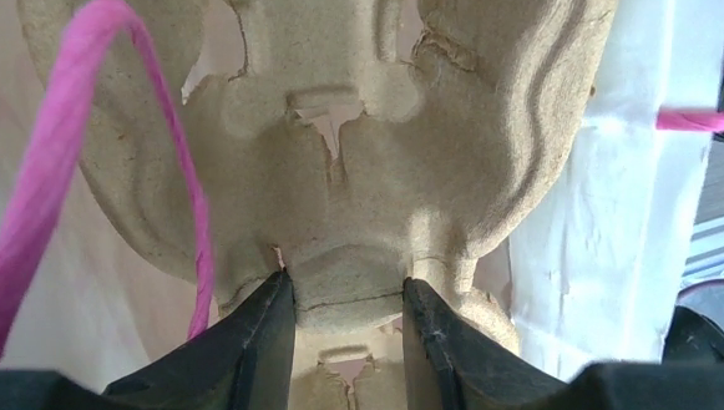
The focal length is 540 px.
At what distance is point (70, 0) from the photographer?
0.09 m

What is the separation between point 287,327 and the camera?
0.418ft

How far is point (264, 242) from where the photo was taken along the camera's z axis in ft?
0.45

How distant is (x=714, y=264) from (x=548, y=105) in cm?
58.5

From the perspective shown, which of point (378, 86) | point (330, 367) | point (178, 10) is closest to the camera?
point (178, 10)

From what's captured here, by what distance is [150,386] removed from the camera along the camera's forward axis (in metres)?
0.07

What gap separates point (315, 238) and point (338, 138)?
26 millimetres

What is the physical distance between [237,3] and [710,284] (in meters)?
0.64

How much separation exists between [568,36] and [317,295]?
83 mm

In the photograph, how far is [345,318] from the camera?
141 millimetres

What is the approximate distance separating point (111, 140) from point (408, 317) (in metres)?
0.07

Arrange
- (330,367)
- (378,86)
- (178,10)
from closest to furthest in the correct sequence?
(178,10), (378,86), (330,367)

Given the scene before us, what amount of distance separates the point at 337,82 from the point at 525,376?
3.32 inches

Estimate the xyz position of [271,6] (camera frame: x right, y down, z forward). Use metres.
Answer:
(-0.020, -0.044, 0.121)

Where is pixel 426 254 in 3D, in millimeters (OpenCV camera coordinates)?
(17, 13, 139)

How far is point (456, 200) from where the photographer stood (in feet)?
0.44

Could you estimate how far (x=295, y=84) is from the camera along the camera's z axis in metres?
0.13

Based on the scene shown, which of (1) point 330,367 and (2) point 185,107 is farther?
(1) point 330,367

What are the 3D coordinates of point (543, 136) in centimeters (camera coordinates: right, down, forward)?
(4.0, -1.5, 12.0)

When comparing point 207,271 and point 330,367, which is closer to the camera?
point 207,271

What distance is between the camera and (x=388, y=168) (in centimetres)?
13.9

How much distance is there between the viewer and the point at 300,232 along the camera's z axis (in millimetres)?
136

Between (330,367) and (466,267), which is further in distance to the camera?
(330,367)
